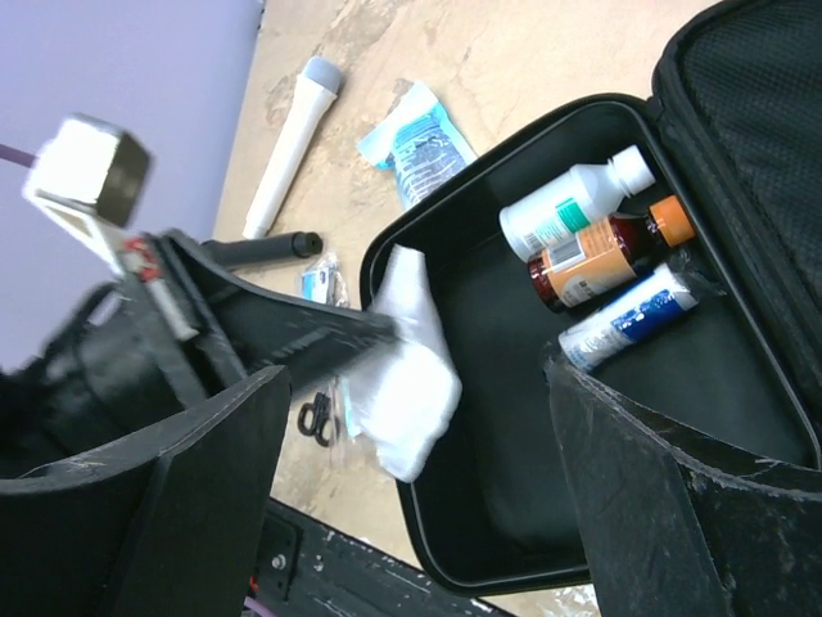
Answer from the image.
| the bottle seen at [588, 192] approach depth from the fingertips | 19cm. |
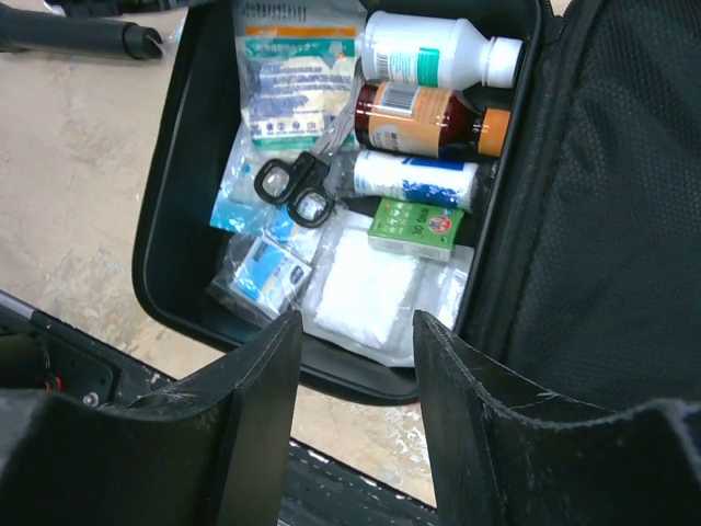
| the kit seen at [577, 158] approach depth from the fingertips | 9cm. |
